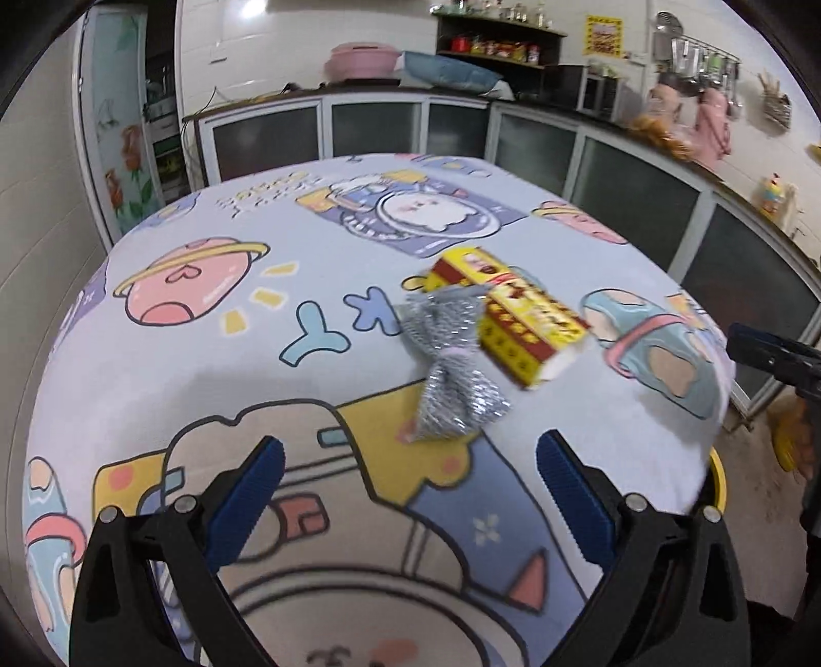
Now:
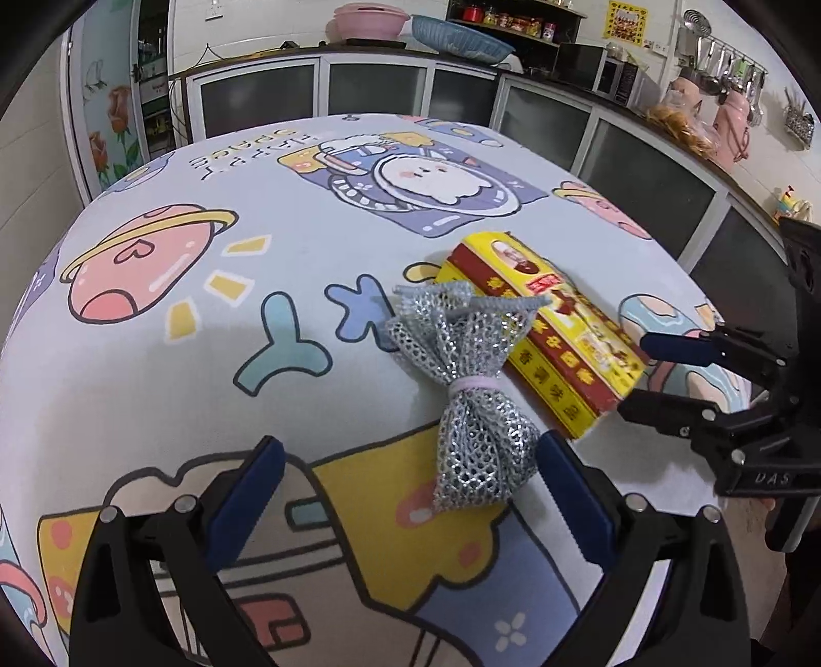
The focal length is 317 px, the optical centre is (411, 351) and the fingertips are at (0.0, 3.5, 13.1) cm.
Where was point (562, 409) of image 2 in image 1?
[515, 363]
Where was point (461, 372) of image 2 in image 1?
[440, 346]
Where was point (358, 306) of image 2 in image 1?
[369, 308]
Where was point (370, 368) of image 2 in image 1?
[378, 346]
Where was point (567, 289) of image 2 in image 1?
[519, 282]
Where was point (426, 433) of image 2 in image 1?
[419, 384]
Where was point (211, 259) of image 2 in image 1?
[252, 279]
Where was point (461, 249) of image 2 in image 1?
[440, 262]
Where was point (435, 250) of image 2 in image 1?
[426, 266]
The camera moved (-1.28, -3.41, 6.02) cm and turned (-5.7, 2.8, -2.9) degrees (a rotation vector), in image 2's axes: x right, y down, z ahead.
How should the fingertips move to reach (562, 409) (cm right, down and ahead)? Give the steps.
Same point in image 1: (515, 363)
Lens distortion: small
Without the rotation = (515, 363) rotated by (5.7, -2.8, 2.9) degrees = (498, 336)
Parallax in y = 336 - 409 = -73 px
Pixels from centre = 336 - 351 = -15 px
Depth = (focal length * move down - pixels from centre * move ahead) / parallax = (317 * (-3.41) - (-15) * 6.02) / (-73) = (-1080.97 - (-90.3)) / (-73) = -990.67 / (-73) = 13.6 cm
Right of the camera ~ 7.1 cm
Down from the camera ~ 2.7 cm
From the fingertips = (right, down, depth) - fingertips = (7.1, 2.7, 13.6) - (0.0, 3.5, 13.1) = (7.1, -0.8, 0.5) cm
Between the fingers? no
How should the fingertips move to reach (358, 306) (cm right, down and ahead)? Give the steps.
Same point in image 1: (369, 308)
Lens distortion: small
Without the rotation = (369, 308) rotated by (5.7, -2.8, 2.9) degrees = (355, 272)
Parallax in y = 272 - 306 = -34 px
Pixels from centre = 272 - 351 = -79 px
Depth = (focal length * move down - pixels from centre * move ahead) / parallax = (317 * (-3.41) - (-79) * 6.02) / (-34) = (-1080.97 - (-475.58)) / (-34) = -605.39 / (-34) = 17.8 cm
Right of the camera = (x - centre x) * depth / focal length = (358 - 411) * 17.8 / 317 = -3.0 cm
Down from the camera = (y - centre y) * depth / focal length = (306 - 351) * 17.8 / 317 = -2.5 cm
From the fingertips = (right, down, depth) - fingertips = (-3.0, -2.5, 17.8) - (0.0, 3.5, 13.1) = (-3.0, -6.0, 4.7) cm
Between the fingers? no
